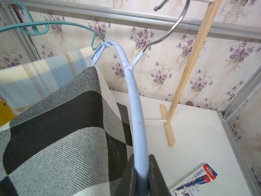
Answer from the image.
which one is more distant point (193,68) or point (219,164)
point (193,68)
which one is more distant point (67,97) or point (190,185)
point (190,185)
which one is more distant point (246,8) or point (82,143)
point (246,8)
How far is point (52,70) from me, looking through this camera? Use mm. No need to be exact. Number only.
337
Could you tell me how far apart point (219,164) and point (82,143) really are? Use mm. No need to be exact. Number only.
528
